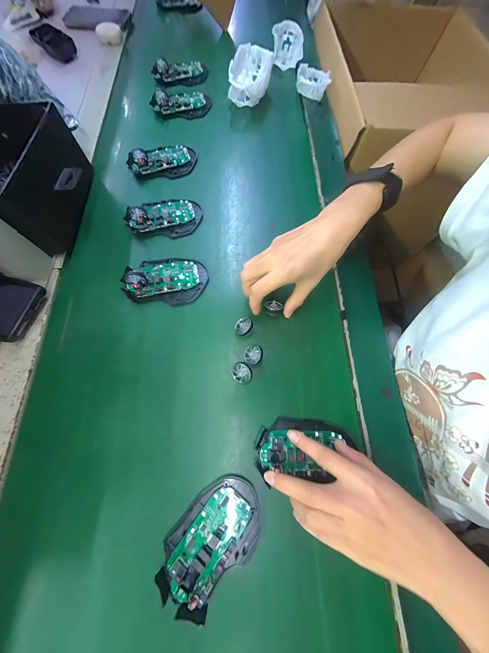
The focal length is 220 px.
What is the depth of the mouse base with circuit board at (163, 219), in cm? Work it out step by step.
Edges: (123, 218), (202, 218)
Real span ~ 12.5 cm
Span in the image = 202 - 123 = 79 px
Distance from the camera = focal length * real span / span in the image = 220 * 12.5 / 79 = 34.8 cm
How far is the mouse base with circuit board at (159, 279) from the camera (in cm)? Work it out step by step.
Edges: (120, 281), (208, 281)
Real span ~ 12.2 cm
Span in the image = 208 - 120 = 88 px
Distance from the camera = focal length * real span / span in the image = 220 * 12.2 / 88 = 30.5 cm
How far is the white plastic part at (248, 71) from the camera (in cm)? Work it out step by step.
Edges: (255, 44), (241, 107)
Real span ~ 12.5 cm
Span in the image = sqrt((255 - 241)**2 + (107 - 44)**2) = 65 px
Distance from the camera = focal length * real span / span in the image = 220 * 12.5 / 65 = 42.3 cm
